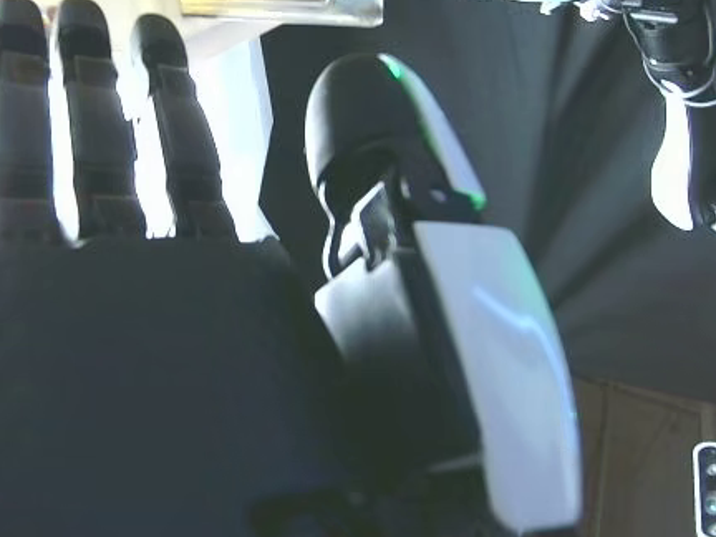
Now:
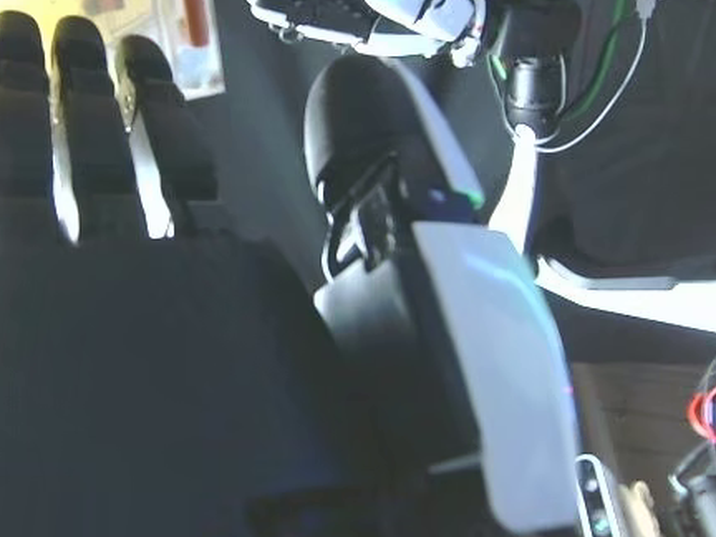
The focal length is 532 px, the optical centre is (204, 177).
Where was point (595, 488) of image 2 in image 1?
out of view
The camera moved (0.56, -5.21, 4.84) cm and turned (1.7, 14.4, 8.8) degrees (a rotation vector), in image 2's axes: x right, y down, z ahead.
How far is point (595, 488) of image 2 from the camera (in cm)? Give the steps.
Same point in image 1: out of view, so can't triangulate
Depth by eye ≈ 32.8 cm
